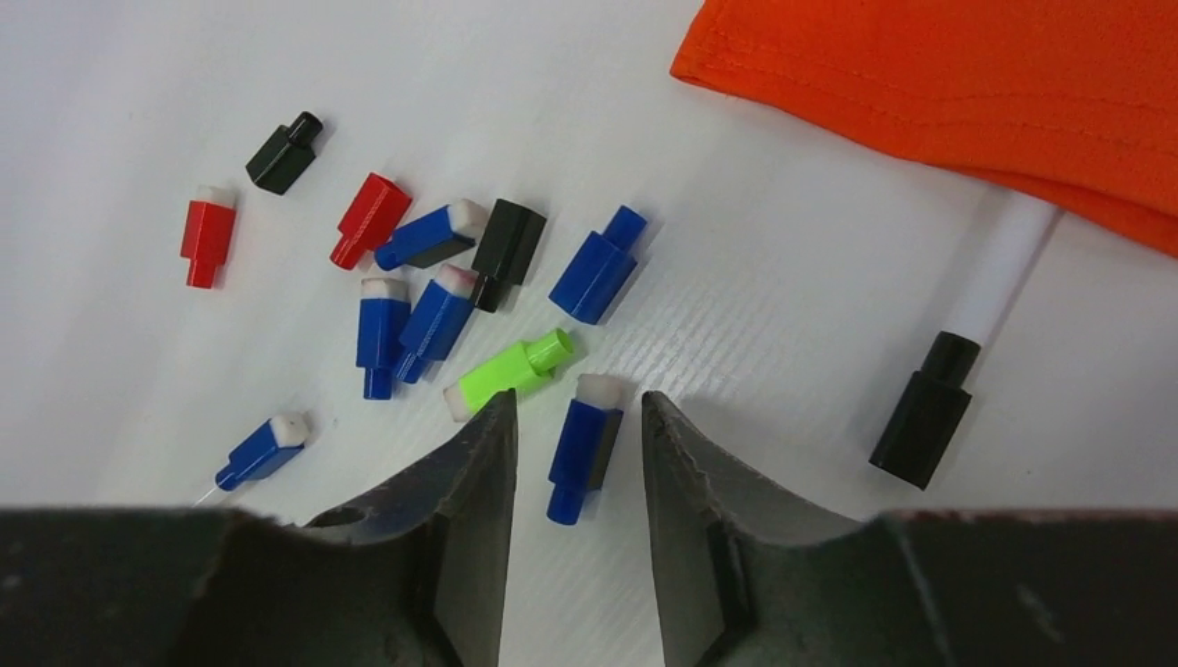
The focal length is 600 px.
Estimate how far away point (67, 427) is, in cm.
28.4
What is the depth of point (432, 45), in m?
0.211
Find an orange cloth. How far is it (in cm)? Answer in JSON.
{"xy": [1016, 91], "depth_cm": 12.5}
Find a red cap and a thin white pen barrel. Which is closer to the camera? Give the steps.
Red cap: pixel (378, 207), depth ≈ 20.0 cm
Thin white pen barrel: pixel (1016, 239), depth ≈ 12.8 cm
Comparison: 12.8 < 20.0
Closer to the camera: thin white pen barrel
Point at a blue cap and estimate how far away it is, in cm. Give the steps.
Pixel: (603, 264)
Edge pixels: (570, 313), (637, 212)
Size in the image = √((637 - 570)² + (313 - 212)²) = 121 px
Real size ≈ 3.3 cm
Distance = focal length × real size / size in the image = 600 × 3.3 / 121 = 16.4 cm
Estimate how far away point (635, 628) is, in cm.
16.0
